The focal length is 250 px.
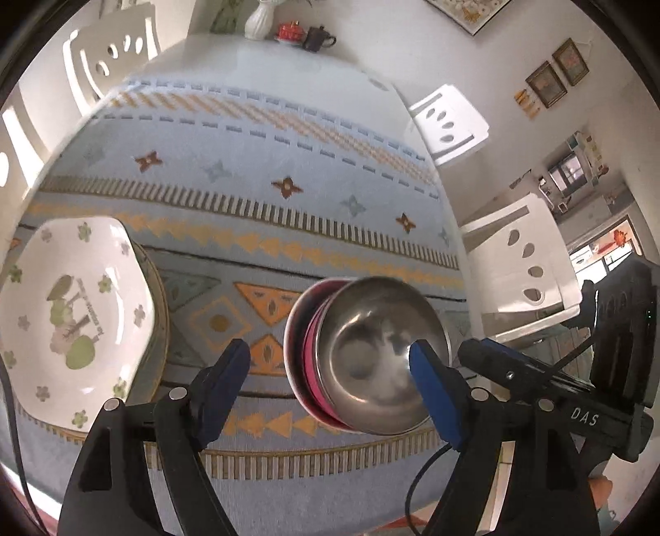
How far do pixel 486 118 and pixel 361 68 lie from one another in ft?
2.248

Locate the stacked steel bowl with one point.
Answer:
(375, 358)

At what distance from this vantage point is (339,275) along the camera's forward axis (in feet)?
0.985

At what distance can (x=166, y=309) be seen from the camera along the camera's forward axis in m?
0.176

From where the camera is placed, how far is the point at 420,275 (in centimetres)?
36.0

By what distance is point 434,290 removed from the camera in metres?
0.362

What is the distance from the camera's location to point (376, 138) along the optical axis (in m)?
0.485

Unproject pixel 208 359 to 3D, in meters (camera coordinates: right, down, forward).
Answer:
(-0.108, 0.076, 0.204)

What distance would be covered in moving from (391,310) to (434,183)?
433 millimetres

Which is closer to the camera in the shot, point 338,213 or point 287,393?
point 287,393

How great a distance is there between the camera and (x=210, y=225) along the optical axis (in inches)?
10.04

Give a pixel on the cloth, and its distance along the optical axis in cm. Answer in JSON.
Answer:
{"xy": [255, 165], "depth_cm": 31.6}

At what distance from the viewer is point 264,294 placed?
252 millimetres

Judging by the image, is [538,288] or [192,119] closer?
[192,119]

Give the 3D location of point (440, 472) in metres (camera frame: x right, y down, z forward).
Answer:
(0.155, 0.270, 0.243)

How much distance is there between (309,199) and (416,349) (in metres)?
0.266

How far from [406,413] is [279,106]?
0.507m

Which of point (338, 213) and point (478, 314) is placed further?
point (478, 314)

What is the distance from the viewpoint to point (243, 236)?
0.880 ft
